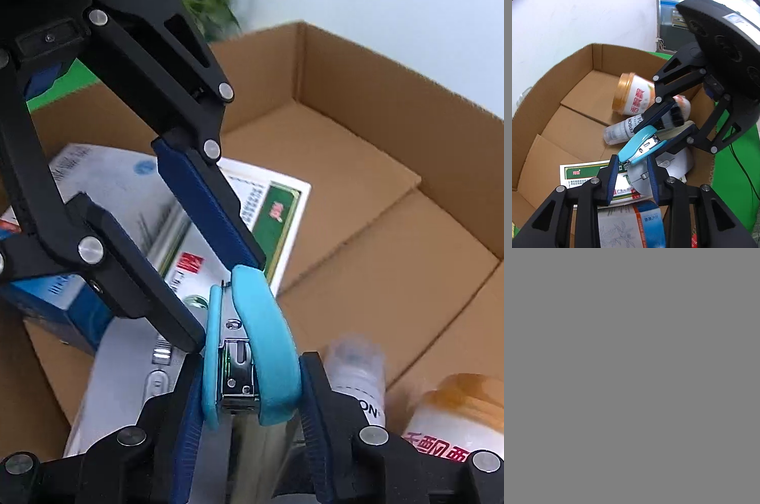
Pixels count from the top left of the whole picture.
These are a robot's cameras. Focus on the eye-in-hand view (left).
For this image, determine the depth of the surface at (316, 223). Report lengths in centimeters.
25.1
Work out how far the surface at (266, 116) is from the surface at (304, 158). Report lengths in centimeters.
7.6
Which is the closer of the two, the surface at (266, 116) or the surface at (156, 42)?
surface at (156, 42)
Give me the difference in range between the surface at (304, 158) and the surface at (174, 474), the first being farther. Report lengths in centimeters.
24.0
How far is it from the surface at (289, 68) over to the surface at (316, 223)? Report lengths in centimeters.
18.7
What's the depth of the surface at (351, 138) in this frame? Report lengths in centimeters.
32.7
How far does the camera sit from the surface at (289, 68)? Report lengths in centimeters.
30.2
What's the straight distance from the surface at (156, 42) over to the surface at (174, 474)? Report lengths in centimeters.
13.1
